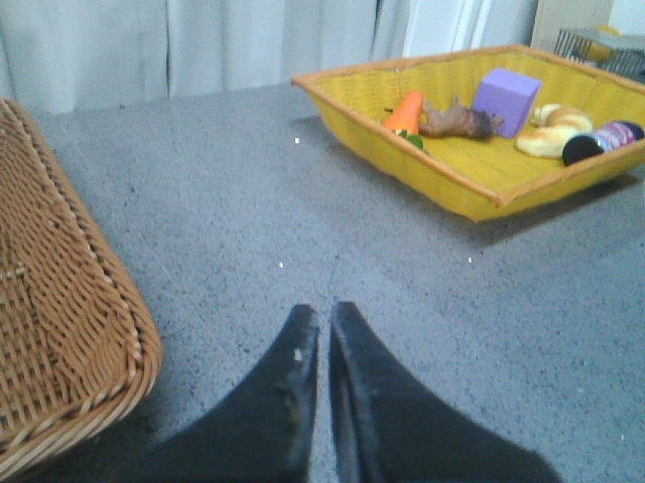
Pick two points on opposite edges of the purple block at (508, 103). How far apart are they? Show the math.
Real span ≈ 6.5 cm
Edge pixels: (477, 90), (528, 111)
Apparent span = sqrt((528 - 477)^2 + (111 - 90)^2) = 55 px
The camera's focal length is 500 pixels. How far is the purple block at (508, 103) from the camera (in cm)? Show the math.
Depth = focal length * real span / apparent span = 500 * 6.5 / 55 = 59.1 cm
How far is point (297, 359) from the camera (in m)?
0.084
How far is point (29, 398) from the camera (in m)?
0.250
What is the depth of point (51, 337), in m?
0.279
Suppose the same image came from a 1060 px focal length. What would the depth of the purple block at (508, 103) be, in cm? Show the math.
Depth = focal length * real span / apparent span = 1060 * 6.5 / 55 = 125.3 cm
